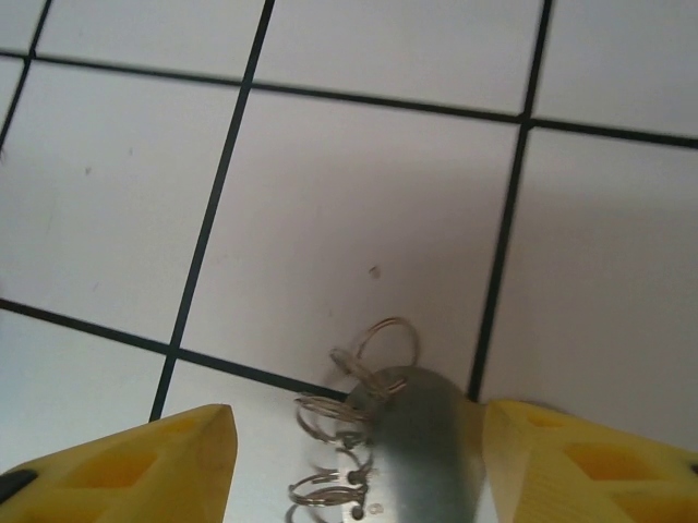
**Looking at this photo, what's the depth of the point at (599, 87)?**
0.137 m

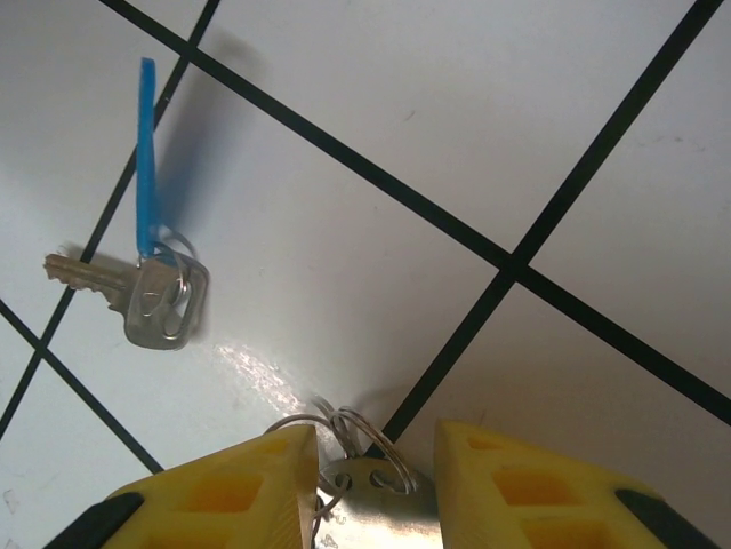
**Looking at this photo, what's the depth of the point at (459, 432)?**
0.082 m

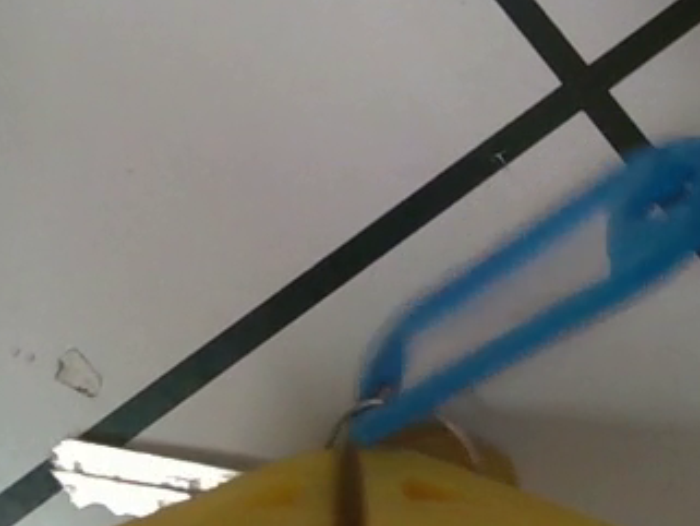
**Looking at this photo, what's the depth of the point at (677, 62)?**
0.104 m

